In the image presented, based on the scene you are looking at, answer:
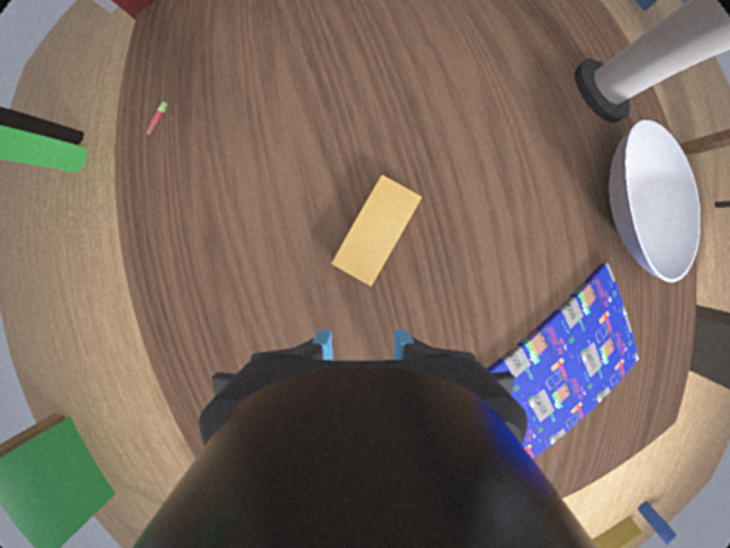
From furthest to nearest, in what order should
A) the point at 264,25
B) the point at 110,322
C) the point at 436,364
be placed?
the point at 110,322
the point at 264,25
the point at 436,364

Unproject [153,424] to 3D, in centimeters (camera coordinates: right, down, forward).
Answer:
(-114.0, 80.0, 104.7)

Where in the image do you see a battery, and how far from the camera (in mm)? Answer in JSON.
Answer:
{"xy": [157, 118], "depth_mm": 248}

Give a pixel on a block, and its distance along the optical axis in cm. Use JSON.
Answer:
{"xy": [376, 230], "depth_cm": 23.4}

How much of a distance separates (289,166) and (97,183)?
1.58 meters

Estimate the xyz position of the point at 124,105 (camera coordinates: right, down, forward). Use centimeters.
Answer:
(-36.2, -25.8, 25.6)

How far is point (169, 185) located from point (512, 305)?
0.40 meters

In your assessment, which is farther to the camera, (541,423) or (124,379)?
(124,379)

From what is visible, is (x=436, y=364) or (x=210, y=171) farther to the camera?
(x=210, y=171)

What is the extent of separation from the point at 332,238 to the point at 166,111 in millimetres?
286

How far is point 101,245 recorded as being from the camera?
0.98 meters

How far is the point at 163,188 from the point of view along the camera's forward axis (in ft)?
0.86

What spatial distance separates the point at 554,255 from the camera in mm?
245

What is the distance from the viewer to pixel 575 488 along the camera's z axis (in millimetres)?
267

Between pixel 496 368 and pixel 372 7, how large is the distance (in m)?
0.43

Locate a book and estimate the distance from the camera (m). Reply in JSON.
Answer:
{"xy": [571, 360], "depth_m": 0.241}

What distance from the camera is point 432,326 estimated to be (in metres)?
0.26

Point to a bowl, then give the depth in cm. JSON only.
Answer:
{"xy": [654, 200], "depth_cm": 21.9}

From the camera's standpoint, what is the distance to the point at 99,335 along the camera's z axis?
102.6 centimetres

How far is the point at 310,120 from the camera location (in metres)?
0.25

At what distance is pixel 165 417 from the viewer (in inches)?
40.69
